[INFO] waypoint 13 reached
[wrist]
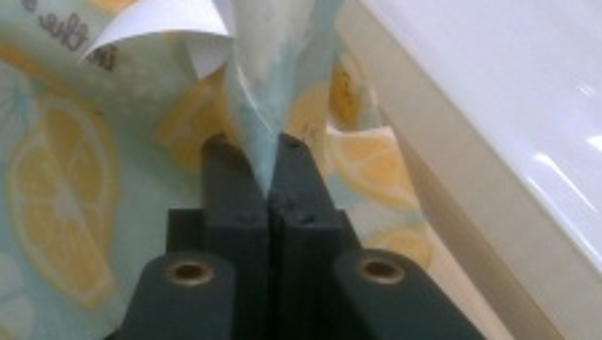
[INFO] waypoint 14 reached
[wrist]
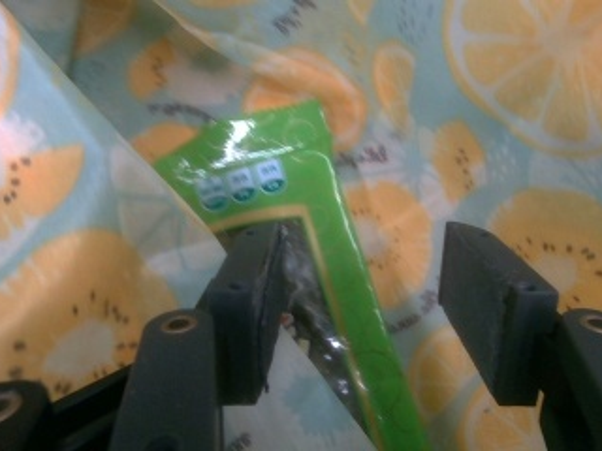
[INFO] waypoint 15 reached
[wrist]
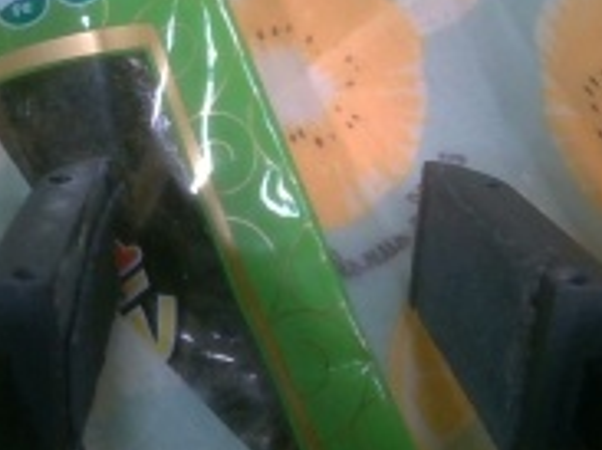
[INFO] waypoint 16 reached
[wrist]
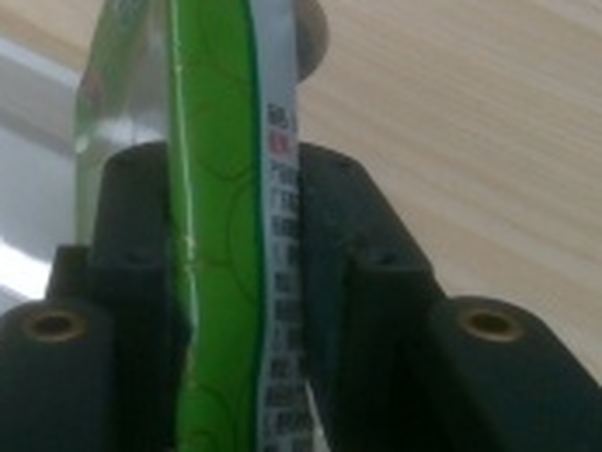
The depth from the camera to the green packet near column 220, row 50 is 86 millimeters.
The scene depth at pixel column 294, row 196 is 91 millimeters.
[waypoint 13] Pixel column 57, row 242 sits 136 millimeters from the camera.
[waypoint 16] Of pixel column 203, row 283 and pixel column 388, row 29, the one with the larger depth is pixel column 388, row 29.
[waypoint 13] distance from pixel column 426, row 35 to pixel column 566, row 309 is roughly 132 millimeters
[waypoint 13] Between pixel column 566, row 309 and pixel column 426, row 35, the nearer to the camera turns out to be pixel column 566, row 309.
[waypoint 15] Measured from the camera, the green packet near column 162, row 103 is 116 millimeters away.
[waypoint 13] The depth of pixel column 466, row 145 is 257 millimeters.
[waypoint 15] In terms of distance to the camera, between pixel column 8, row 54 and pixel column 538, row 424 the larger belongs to pixel column 8, row 54.
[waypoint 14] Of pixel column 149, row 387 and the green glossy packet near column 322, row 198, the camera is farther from the green glossy packet near column 322, row 198.
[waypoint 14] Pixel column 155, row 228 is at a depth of 96 millimeters.
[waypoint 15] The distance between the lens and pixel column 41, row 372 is 68 millimeters.
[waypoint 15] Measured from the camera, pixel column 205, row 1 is 118 millimeters away.
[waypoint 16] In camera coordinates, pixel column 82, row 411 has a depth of 59 millimeters.
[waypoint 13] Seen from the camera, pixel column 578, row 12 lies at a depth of 324 millimeters.
